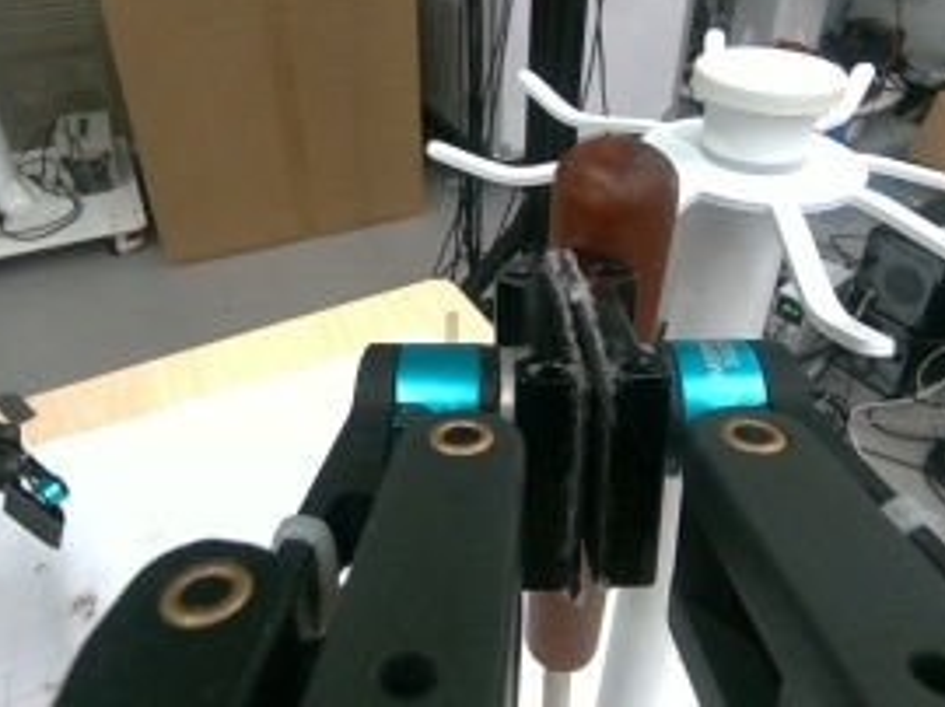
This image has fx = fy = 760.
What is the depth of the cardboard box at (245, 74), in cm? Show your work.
Actual span ≈ 71.7 cm
Opposite edges: (120, 82), (413, 65)
Span in the image = √((413 − 120)² + (82 − 65)²) = 293 px
Distance from the camera = focal length × actual span / span in the image = 760 × 71.7 / 293 = 186.0 cm
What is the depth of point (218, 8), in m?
1.738
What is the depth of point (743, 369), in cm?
8.6
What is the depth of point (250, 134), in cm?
192.7
